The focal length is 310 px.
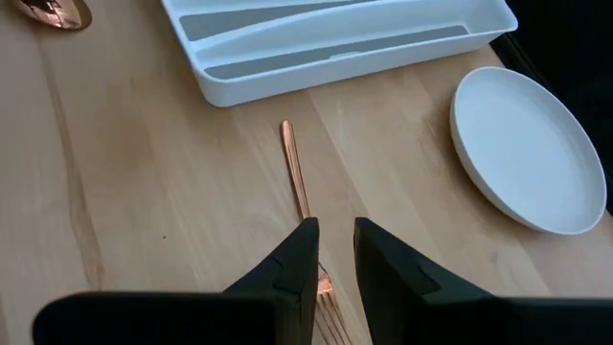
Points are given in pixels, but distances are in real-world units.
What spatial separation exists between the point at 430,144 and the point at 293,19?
17.8 centimetres

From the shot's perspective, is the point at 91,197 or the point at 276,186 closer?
the point at 91,197

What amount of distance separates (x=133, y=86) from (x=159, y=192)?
90mm

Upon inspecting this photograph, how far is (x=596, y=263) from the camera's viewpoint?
12.48 inches

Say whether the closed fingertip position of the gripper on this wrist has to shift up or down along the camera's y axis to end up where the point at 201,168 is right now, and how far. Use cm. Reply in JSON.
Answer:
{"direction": "up", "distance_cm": 2.3}

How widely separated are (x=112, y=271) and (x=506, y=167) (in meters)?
0.361

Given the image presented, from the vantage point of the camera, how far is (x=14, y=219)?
0.181 m

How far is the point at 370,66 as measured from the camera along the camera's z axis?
0.300 m

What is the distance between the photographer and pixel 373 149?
11.26 inches

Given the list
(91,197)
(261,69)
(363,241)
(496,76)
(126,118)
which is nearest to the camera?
(363,241)

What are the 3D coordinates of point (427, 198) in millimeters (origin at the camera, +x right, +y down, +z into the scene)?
(110, 22, 283)

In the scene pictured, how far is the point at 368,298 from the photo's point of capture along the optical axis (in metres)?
0.088

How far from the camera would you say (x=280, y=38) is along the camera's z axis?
28.3cm

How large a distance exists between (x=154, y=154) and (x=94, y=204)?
50 mm

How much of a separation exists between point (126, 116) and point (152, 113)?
18mm

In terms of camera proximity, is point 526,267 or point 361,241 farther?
point 526,267

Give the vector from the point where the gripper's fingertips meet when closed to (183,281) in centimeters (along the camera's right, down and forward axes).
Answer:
(-8.9, 4.9, 8.7)

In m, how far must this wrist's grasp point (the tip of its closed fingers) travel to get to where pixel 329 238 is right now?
0.132

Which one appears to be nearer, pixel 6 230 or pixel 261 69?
pixel 6 230

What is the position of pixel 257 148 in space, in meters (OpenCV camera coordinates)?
(-0.040, -0.021, 0.250)

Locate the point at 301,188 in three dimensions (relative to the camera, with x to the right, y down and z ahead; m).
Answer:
(-0.005, 0.011, 0.247)

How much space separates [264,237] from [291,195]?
0.130 feet

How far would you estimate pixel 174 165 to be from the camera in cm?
22.4

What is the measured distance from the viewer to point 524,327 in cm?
3.5

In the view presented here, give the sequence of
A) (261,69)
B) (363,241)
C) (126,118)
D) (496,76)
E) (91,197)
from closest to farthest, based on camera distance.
(363,241) → (91,197) → (126,118) → (261,69) → (496,76)

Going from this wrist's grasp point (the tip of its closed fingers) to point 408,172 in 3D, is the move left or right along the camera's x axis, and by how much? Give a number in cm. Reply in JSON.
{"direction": "right", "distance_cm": 8.3}

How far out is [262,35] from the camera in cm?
27.1
